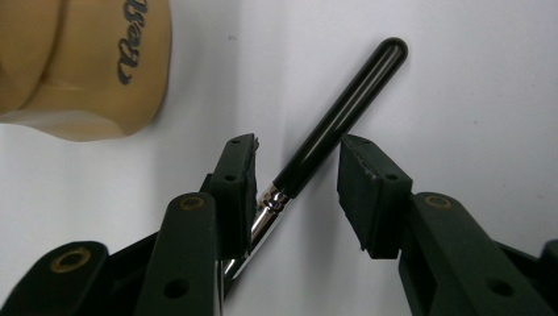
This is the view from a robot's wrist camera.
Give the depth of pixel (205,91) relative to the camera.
It's about 0.130 meters away.
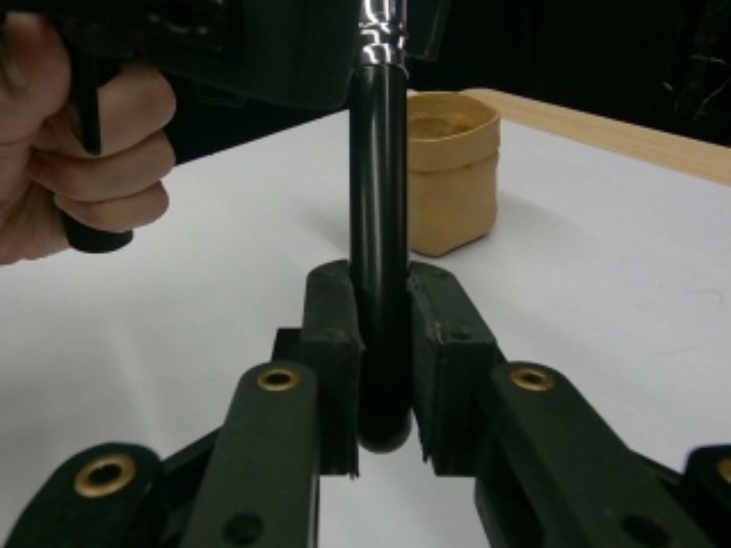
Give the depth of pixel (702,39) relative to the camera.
It's about 1.590 meters away.
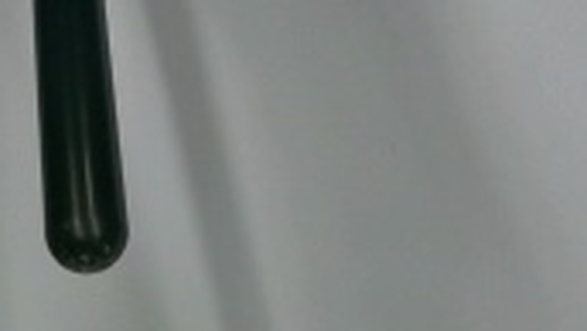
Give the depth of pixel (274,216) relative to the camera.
It's about 0.202 meters away.
